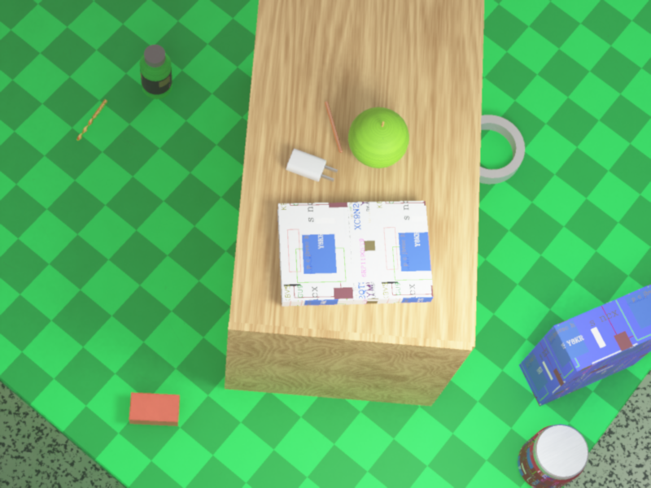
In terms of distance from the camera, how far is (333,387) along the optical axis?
1811 mm

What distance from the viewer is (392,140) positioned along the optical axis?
1604mm

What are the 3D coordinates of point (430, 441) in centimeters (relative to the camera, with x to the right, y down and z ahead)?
(14.5, 27.4, 186.0)

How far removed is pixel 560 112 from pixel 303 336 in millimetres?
679

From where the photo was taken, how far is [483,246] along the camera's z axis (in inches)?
77.29

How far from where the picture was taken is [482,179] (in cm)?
198.4

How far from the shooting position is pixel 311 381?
1789mm

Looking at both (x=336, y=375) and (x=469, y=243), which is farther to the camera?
(x=336, y=375)

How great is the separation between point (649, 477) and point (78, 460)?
1059 mm

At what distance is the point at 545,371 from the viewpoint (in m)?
1.809

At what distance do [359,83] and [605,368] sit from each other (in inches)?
19.97

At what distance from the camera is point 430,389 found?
1.785 m

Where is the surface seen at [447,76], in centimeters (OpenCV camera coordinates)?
(15.5, -21.3, 171.0)

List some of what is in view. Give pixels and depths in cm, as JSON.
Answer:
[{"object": "book", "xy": [354, 253], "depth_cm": 159.9}, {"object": "bottle", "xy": [155, 72], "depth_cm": 192.5}]

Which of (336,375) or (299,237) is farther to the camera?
(336,375)

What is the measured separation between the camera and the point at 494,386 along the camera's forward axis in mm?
1894

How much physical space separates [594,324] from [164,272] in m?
0.607
